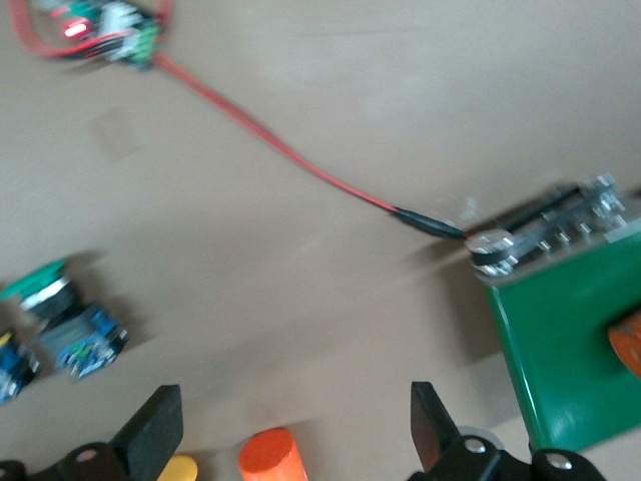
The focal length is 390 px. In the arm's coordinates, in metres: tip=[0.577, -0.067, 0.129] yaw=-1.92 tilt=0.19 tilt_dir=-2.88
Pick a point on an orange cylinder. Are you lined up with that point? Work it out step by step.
Orange cylinder: at (270, 458)
Going straight down, the gripper lands at: (290, 283)
Gap right in the picture: about -0.021 m
Gap up in the picture: about -0.128 m
Picture right, in the arm's axes = (cos(yaw), sin(yaw)) = (cos(-1.92), sin(-1.92)) = (-0.342, -0.940)
Picture up, in the arm's axes = (-sin(yaw), cos(yaw)) = (0.940, -0.342)
Move = gap right * picture right + gap up * picture up = -0.021 * (-0.342, -0.940) + (-0.128) * (0.940, -0.342) = (-0.113, 0.064) m
New position = tip + move = (0.577, -0.067) + (-0.113, 0.064) = (0.464, -0.003) m
Distance to move = sqrt((-0.113)^2 + 0.064^2) = 0.130 m
Lined up (within 0.02 m)? 0.130 >= 0.02, so no
